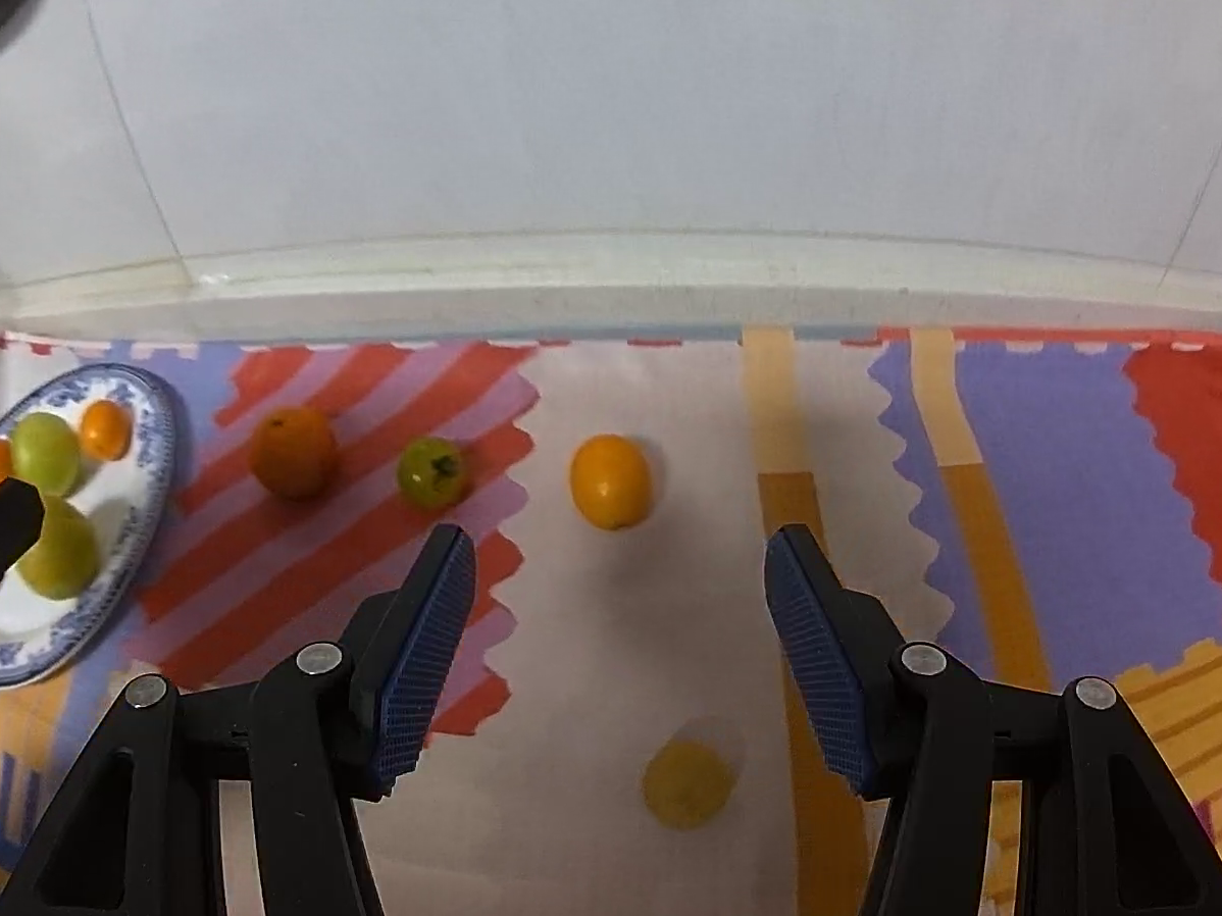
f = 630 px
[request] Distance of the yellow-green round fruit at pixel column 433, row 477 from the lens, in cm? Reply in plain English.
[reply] In this image, the depth of the yellow-green round fruit at pixel column 433, row 477 is roughly 23.0 cm.
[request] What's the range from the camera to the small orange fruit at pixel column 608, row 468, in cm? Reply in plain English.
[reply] The small orange fruit at pixel column 608, row 468 lies at roughly 22.6 cm from the camera.
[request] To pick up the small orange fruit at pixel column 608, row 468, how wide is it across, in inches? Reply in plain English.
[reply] The real-world width of the small orange fruit at pixel column 608, row 468 is close to 1.2 in.
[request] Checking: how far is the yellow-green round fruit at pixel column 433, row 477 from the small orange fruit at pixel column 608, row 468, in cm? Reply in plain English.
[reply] The real-world distance between the yellow-green round fruit at pixel column 433, row 477 and the small orange fruit at pixel column 608, row 468 is approximately 6.7 cm.
